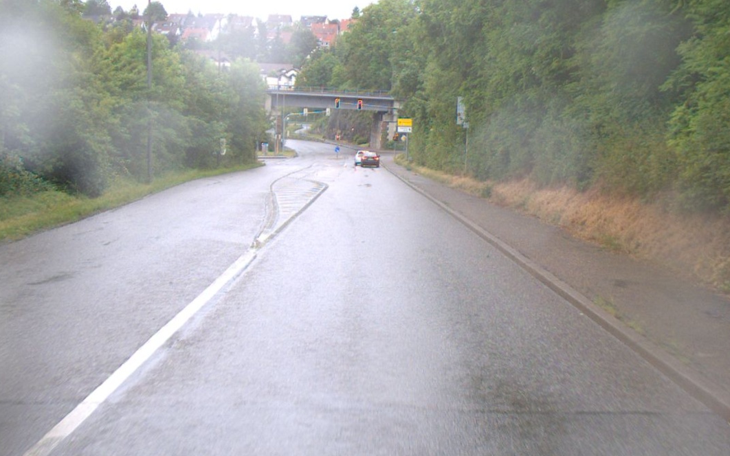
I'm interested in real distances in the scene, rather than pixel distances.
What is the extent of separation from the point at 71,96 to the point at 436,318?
25414mm

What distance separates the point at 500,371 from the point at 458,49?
140ft

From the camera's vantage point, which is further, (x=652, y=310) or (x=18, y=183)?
(x=18, y=183)

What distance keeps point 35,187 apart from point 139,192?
7.07m

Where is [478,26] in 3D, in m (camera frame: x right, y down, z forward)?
(4.59, -7.75, 44.31)

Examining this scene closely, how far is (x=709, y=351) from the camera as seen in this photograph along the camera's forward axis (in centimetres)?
847

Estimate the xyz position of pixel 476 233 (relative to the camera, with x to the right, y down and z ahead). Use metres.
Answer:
(2.06, 0.11, 20.53)

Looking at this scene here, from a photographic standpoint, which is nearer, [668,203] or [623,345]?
[623,345]

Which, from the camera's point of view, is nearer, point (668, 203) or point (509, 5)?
point (668, 203)

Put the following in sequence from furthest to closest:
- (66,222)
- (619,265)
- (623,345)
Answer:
1. (66,222)
2. (619,265)
3. (623,345)

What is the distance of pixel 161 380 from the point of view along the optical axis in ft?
24.6

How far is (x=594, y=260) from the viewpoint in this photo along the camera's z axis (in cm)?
1563

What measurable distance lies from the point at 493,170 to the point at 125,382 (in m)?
37.1

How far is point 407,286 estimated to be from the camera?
12580 millimetres

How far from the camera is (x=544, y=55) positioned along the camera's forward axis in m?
30.4

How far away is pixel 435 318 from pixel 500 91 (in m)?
29.3

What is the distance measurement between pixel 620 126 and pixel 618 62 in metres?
2.61

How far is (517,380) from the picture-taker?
7631mm

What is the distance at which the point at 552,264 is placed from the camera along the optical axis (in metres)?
14.6

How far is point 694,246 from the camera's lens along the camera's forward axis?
1573cm

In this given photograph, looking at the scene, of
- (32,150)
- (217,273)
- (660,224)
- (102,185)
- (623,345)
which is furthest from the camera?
(102,185)

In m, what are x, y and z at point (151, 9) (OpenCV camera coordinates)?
(-8.90, -8.68, 46.12)

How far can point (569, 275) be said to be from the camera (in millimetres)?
13080
